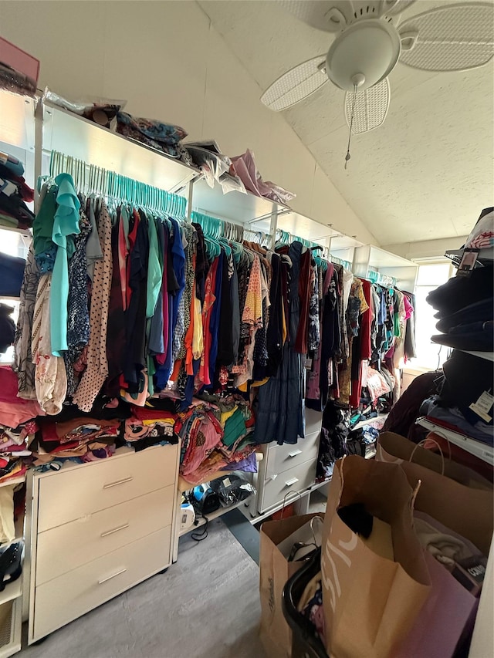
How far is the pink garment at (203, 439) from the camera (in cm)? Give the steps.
Opposite edges: (210, 410), (184, 477)
Actual size ≈ 42.1 cm
Size in pixels = √((210 − 184)² + (477 − 410)²) = 72 px
Focal length ≈ 270 px
Depth = focal length × actual size / size in pixels = 270 × 42.1 / 72 = 157.9 cm
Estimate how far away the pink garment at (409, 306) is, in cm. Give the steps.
Opposite edges: (404, 294), (406, 319)
Actual size ≈ 26.5 cm
Size in pixels = √((406 − 404)² + (319 − 294)²) = 25 px
Depth = focal length × actual size / size in pixels = 270 × 26.5 / 25 = 286.2 cm
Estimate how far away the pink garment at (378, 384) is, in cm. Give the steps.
Opposite edges: (369, 366), (386, 394)
Actual size ≈ 31.5 cm
Size in pixels = √((386 − 369)² + (394 − 366)²) = 33 px
Depth = focal length × actual size / size in pixels = 270 × 31.5 / 33 = 257.7 cm
